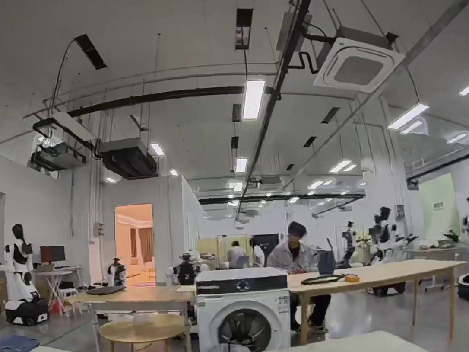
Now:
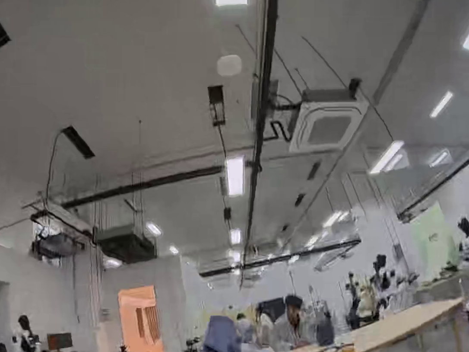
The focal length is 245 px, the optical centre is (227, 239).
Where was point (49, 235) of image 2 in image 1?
[50, 146]
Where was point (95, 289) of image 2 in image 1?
[92, 204]
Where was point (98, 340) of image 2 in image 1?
[91, 254]
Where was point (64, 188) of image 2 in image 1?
[70, 97]
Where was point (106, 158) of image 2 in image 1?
[118, 69]
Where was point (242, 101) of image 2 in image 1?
[270, 31]
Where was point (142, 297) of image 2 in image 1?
[138, 217]
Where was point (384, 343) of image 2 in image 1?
[387, 280]
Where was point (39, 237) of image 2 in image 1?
[39, 147]
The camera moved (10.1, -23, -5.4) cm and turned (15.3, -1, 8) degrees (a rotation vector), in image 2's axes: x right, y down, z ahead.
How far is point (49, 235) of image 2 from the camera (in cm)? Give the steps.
Same point in image 1: (50, 146)
Lens distortion: too large to triangulate
Depth by eye ~ 498.3 cm
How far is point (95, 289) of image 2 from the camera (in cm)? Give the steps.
Same point in image 1: (92, 204)
Lens distortion: too large to triangulate
Depth by eye ~ 600.3 cm
